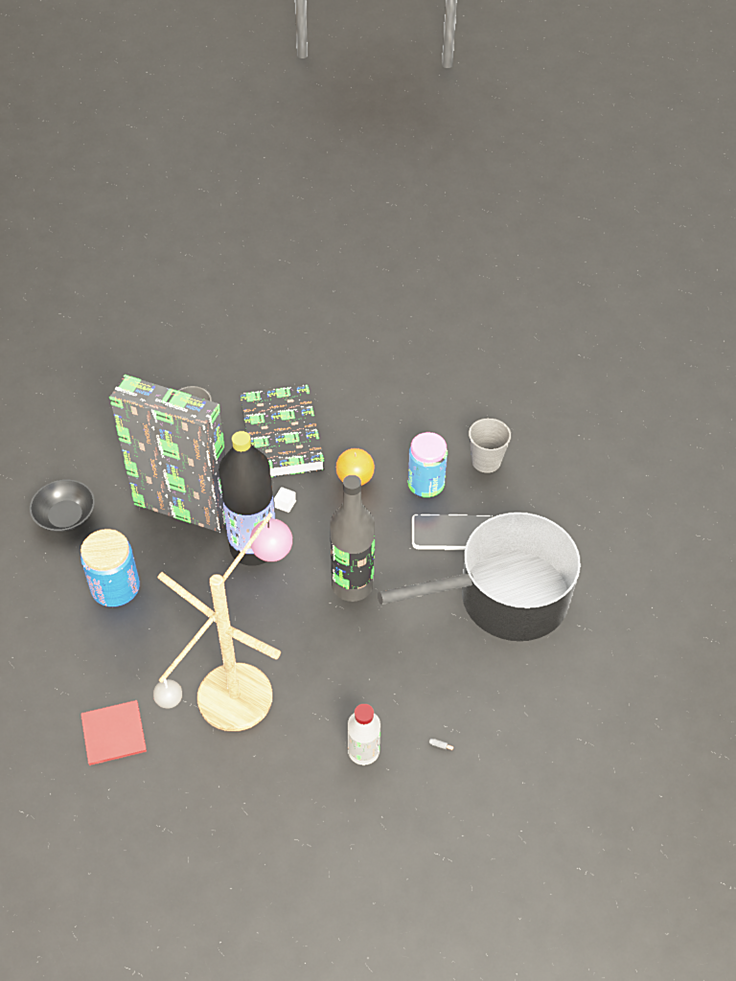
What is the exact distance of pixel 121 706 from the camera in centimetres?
211.0

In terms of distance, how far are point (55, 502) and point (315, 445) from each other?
0.508 metres

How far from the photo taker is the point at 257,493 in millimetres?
2133

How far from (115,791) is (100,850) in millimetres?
98

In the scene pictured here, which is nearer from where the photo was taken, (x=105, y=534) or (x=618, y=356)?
(x=105, y=534)

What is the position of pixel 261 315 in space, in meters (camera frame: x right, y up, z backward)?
(-0.230, 0.376, -2.690)

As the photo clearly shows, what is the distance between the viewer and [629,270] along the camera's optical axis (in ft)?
9.139

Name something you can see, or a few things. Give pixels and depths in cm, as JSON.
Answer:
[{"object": "box", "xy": [172, 450], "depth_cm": 219.0}]

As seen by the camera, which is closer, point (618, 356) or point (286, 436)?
point (286, 436)

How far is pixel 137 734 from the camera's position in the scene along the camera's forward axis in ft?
6.821

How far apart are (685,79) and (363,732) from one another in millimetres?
2079

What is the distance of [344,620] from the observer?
222.4 cm

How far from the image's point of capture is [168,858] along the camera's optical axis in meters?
1.956

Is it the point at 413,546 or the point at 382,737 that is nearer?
the point at 382,737

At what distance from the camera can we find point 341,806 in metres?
2.011

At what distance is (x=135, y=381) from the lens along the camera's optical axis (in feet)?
7.072

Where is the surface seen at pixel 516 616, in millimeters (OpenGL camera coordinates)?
(252, -215, -2133)

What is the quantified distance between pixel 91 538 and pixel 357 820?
2.184 ft
